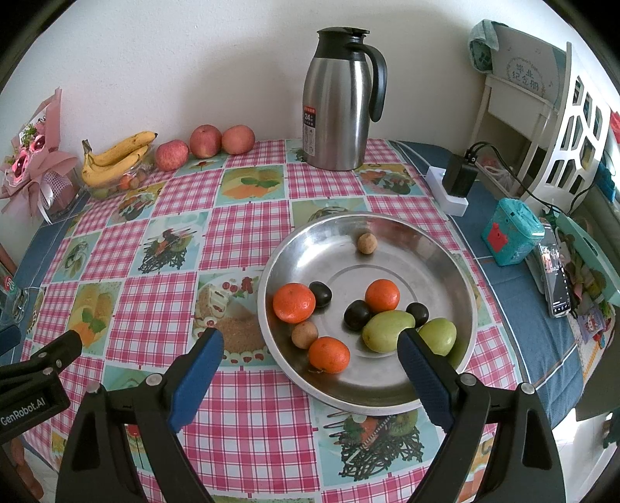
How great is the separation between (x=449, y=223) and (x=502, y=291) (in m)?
0.141

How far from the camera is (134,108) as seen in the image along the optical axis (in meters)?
0.356

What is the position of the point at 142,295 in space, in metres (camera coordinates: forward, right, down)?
(0.254, -0.219, 0.039)

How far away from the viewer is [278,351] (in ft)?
0.625

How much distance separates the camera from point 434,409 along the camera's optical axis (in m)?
0.065

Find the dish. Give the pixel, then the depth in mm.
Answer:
(391,228), 294 mm

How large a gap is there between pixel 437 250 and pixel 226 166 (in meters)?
0.408

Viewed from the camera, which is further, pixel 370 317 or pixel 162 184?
pixel 162 184

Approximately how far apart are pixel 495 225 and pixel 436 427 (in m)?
0.299

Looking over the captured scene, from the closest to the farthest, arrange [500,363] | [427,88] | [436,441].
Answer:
[436,441] < [500,363] < [427,88]

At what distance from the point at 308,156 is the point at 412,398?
1.398 feet

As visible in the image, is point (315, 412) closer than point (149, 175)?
Yes

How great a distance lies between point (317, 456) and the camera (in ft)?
0.519

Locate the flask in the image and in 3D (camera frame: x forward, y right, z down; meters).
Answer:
(335, 105), at (0.327, 0.044, -0.267)

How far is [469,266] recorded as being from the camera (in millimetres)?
287

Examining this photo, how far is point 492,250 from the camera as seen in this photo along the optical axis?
11.80 inches

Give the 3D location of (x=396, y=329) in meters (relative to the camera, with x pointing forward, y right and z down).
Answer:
(0.200, 0.079, 0.057)

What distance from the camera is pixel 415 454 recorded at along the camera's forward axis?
15.2 centimetres

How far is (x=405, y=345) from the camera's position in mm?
98
